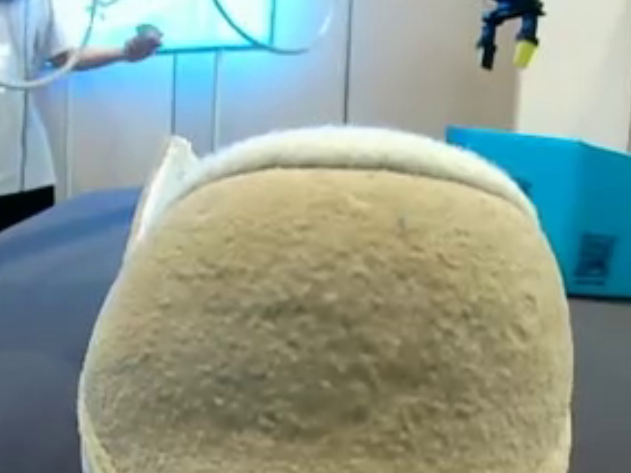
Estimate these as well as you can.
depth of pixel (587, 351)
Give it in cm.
27.6

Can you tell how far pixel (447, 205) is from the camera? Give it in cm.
5.5

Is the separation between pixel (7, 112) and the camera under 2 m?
Yes.

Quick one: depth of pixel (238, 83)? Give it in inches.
73.4

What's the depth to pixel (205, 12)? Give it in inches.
63.7

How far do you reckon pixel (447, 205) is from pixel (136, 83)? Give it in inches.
78.1

